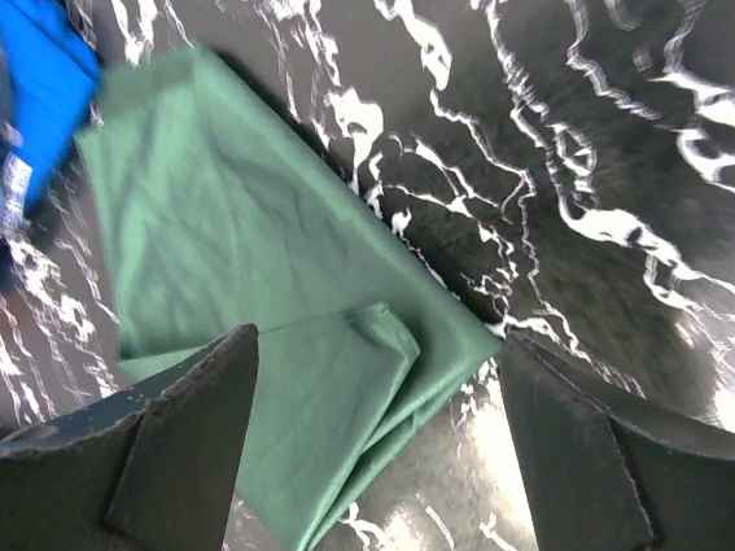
Say which is more distant from the camera: the spot at (178, 267) or the black marbled table near (633, 153).
The spot at (178, 267).

For this image, is the camera closer to the spot at (625, 515) or not, when compared with the spot at (340, 234)? (Y/N)
Y.

Range to the spot at (18, 112)?
Around 0.397 m.

Order the spot at (131, 258) and the spot at (656, 466) by distance to the camera: which is closest?
The spot at (656, 466).

The spot at (345, 158) — depth?
Around 0.287 m.

How far off is the spot at (131, 258) from the black marbled table near (633, 153)?
Around 0.341 m.

